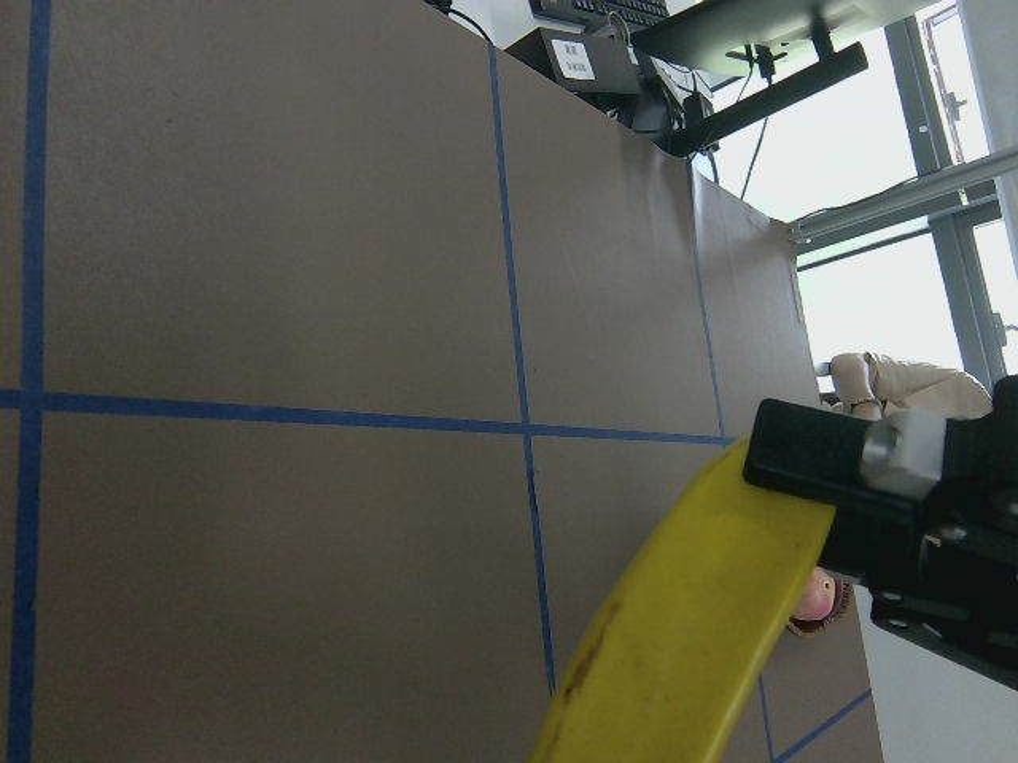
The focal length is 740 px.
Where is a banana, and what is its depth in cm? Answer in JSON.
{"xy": [656, 690], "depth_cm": 16.5}
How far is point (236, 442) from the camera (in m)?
0.46
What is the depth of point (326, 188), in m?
0.55
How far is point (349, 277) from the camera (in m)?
0.55
